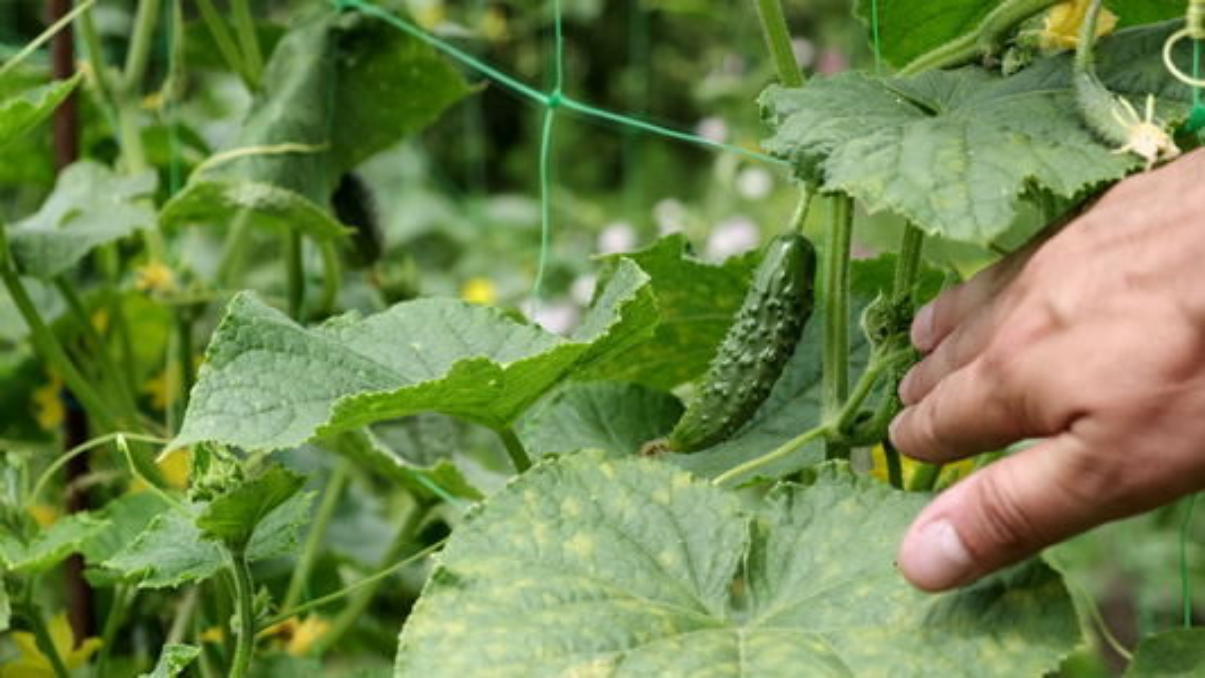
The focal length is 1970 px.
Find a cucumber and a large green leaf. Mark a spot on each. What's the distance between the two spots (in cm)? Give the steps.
Cucumber: pixel (753, 346), depth ≈ 73.4 cm
Large green leaf: pixel (394, 367), depth ≈ 72.9 cm
Gap in the image plane ≈ 13.4 cm
Depth gap = 73.4 - 72.9 = 0.5 cm
Distance = √(gap in the image plane² + depth gap²) = √(13.4² + 0.5²) = 13.4 cm
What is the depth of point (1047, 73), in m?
0.68
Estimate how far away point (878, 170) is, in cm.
62.9
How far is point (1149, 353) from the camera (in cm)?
55.3
